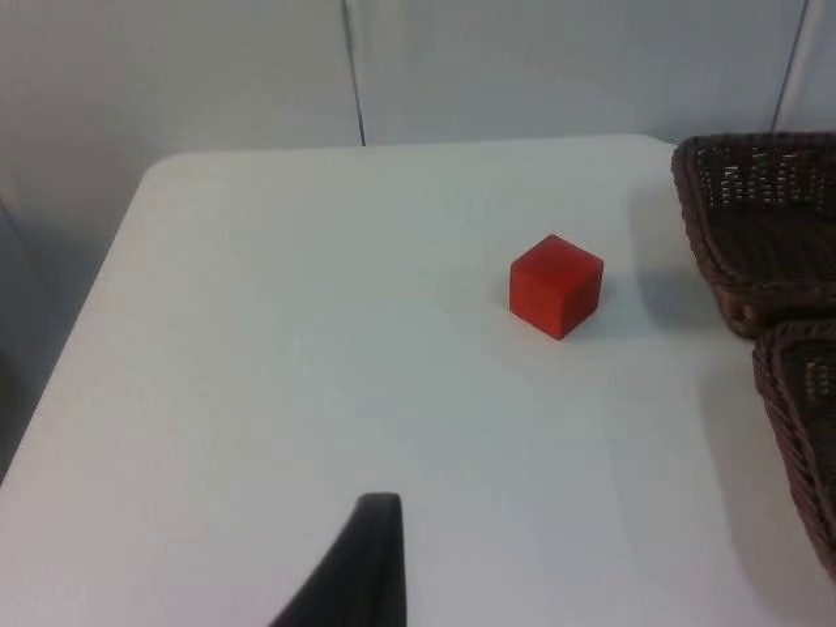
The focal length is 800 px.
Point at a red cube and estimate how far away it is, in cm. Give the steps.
Location: (555, 280)
Endpoints: (513, 262), (596, 308)
Size in the image = √((596 − 513)² + (308 − 262)²) = 95 px
True size ≈ 7.4 cm
Distance = focal length × true size ÷ size in the image = 800 × 7.4 ÷ 95 = 62.3 cm
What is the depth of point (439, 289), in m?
0.640
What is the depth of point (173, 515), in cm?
50.4
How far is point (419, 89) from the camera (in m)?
0.753
